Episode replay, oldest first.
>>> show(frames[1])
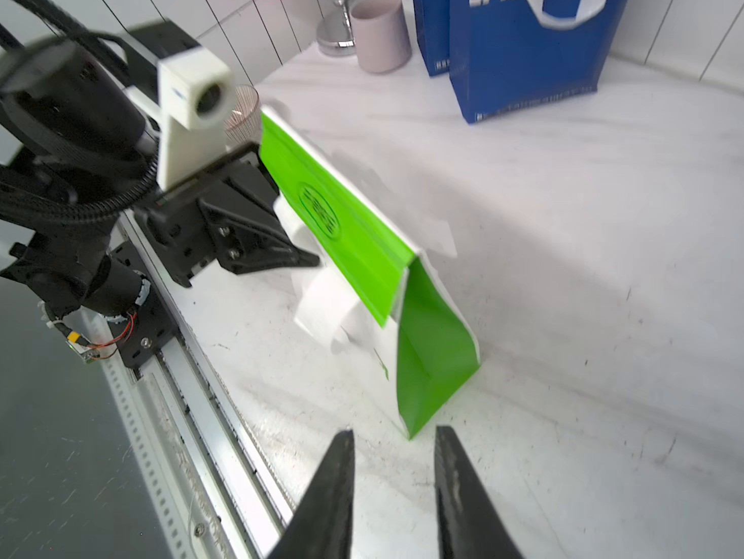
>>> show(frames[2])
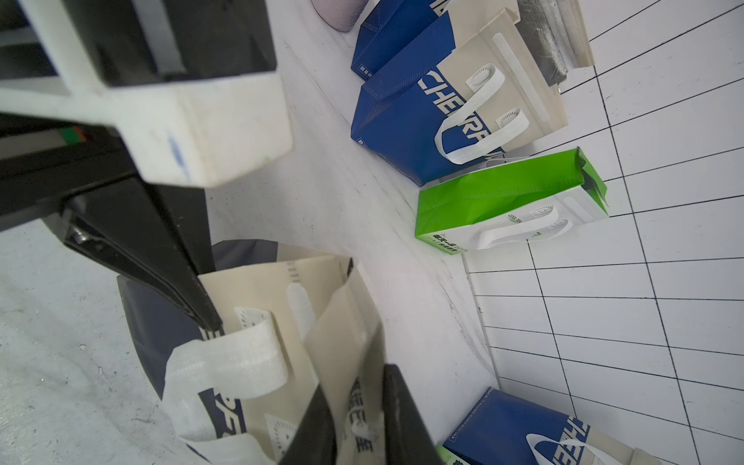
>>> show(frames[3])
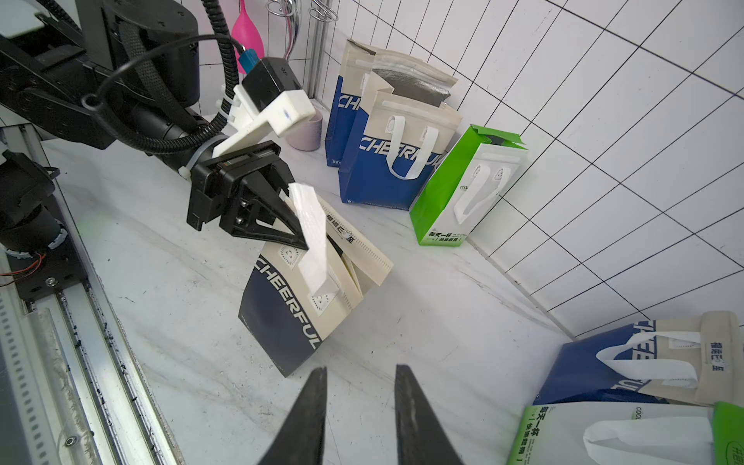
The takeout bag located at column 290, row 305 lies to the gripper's left.
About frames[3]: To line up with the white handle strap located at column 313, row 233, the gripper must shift left.
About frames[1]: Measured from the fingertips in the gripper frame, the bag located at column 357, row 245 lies 0.015 m to the left, 0.030 m up and 0.060 m forward.
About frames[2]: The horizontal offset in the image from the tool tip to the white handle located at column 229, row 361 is 0.067 m to the left.
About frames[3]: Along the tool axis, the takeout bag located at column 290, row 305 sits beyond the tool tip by 0.181 m.
